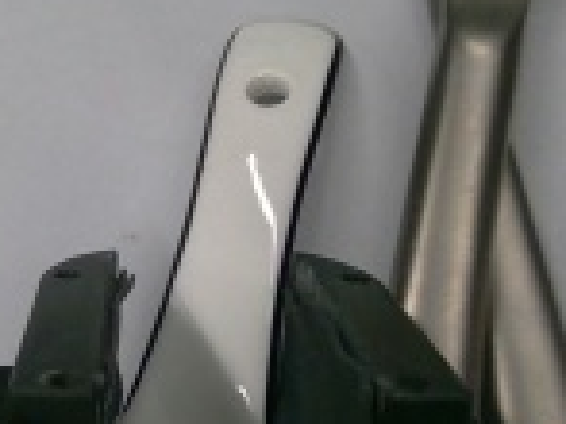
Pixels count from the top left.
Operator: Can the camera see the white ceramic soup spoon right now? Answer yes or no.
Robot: yes
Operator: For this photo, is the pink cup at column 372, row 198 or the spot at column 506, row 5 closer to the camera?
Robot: pink cup not found
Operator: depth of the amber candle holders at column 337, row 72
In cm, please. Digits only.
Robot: not in view
